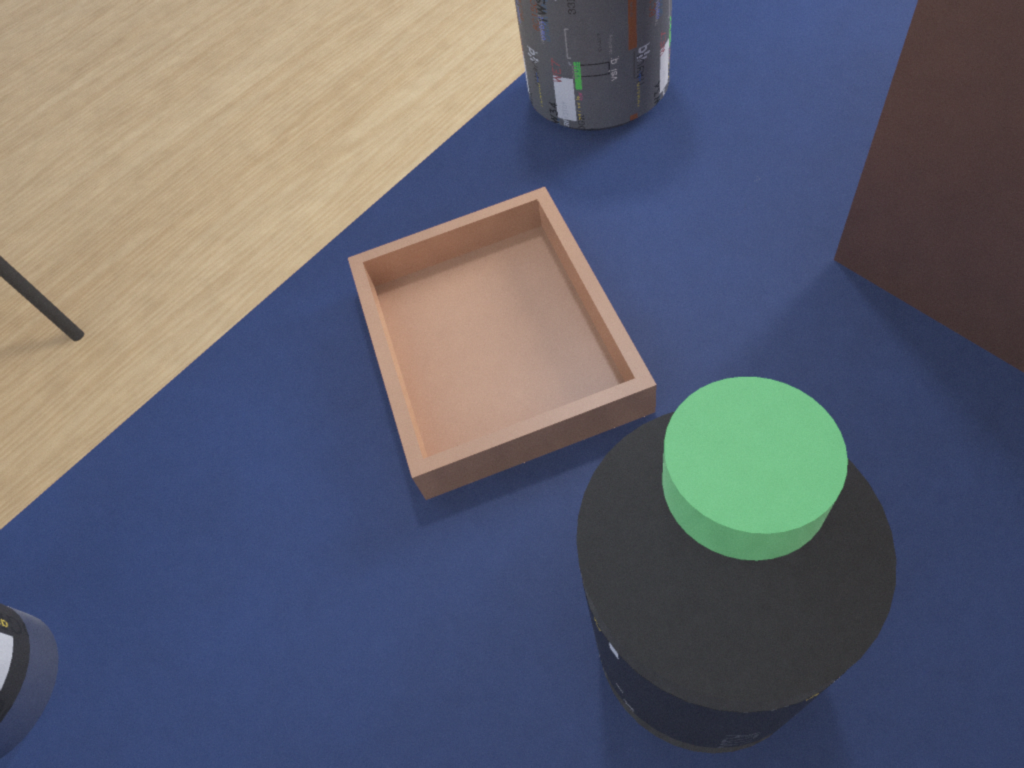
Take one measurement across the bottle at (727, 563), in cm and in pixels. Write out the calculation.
Real size: about 6.6 cm
Opposite edges: (641, 425), (812, 699)
Apparent size = sqrt((812 - 641)^2 + (699 - 425)^2) = 323 px
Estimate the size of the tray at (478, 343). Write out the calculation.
Real size: about 9.6 cm
Opposite edges: (384, 380), (605, 295)
Apparent size = sqrt((605 - 384)^2 + (380 - 295)^2) = 237 px
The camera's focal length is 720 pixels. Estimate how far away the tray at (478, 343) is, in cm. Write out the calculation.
Distance from the camera = focal length * real size / apparent size = 720 * 9.6 / 237 = 29.2 cm
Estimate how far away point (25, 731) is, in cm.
25.2
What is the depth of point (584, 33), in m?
0.328
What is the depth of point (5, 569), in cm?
29.0
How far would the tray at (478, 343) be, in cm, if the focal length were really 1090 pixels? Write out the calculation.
Distance from the camera = focal length * real size / apparent size = 1090 * 9.6 / 237 = 44.2 cm
